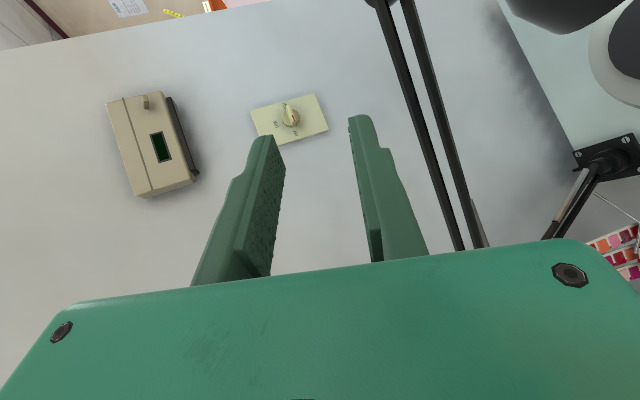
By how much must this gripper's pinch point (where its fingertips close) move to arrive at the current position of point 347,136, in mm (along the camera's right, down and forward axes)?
(50, -73, 306)

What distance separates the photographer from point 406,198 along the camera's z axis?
0.08m

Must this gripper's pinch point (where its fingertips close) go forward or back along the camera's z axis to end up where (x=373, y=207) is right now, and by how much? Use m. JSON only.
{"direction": "back", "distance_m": 0.065}

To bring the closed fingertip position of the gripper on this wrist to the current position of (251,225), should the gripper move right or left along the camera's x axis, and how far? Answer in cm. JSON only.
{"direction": "left", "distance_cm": 2.0}

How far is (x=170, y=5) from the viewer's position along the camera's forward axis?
3660 mm

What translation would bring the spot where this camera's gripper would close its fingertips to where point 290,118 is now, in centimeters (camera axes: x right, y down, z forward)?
(-4.4, -9.2, 26.6)

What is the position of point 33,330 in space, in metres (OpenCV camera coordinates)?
(-0.366, 0.167, 0.332)

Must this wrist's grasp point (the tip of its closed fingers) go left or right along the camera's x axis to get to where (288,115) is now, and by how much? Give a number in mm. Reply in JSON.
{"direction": "left", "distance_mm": 47}

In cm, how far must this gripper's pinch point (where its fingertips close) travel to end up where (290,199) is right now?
27.8

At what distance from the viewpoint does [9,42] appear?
2.52m

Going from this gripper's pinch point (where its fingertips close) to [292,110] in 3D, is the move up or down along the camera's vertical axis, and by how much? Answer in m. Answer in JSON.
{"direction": "up", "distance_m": 0.105}

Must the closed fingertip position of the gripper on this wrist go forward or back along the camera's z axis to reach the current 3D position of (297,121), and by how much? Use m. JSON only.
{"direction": "forward", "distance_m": 0.279}

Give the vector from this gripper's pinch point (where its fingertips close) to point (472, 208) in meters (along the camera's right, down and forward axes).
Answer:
(0.152, 0.045, 0.113)

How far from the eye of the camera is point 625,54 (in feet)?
0.92

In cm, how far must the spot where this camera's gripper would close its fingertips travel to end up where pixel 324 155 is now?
29.6

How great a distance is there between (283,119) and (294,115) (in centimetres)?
2.1

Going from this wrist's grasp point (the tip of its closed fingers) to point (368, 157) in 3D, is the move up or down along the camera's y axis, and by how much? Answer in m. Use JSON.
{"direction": "down", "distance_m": 0.021}

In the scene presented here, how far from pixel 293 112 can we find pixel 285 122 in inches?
0.88

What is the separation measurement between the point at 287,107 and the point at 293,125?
0.094 ft

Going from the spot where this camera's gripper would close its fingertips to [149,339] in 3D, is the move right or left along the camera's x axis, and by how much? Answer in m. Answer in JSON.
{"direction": "left", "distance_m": 0.029}
